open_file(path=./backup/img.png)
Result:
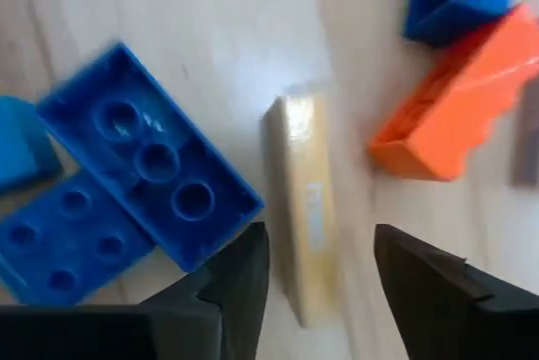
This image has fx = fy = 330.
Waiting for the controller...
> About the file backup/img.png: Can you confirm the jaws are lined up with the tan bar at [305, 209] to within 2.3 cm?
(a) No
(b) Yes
b
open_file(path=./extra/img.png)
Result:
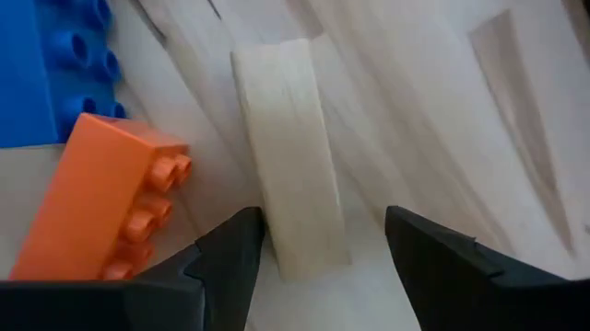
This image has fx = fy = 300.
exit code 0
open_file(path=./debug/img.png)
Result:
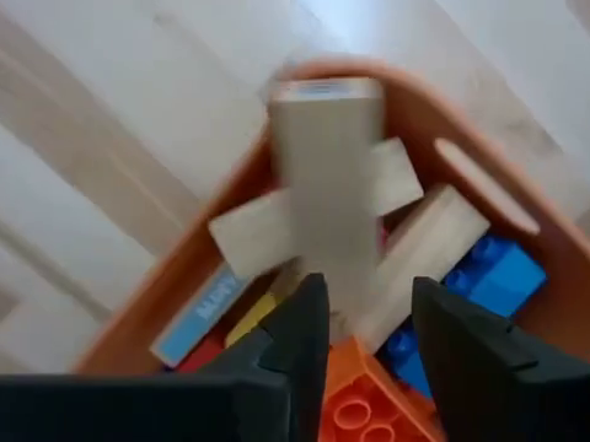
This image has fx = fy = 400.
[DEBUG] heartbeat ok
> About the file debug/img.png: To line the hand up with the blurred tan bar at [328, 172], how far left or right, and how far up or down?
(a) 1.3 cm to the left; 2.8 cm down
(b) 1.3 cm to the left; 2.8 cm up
b
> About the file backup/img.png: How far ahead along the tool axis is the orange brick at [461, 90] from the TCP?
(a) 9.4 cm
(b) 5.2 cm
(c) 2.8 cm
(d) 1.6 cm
d
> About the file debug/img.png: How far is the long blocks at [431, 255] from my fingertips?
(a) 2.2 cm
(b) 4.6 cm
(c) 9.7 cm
b
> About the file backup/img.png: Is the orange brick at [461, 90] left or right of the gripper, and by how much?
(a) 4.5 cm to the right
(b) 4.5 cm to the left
a
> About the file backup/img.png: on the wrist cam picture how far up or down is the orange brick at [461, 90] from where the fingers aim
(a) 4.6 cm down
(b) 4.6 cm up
b
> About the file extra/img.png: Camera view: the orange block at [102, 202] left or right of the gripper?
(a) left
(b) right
a
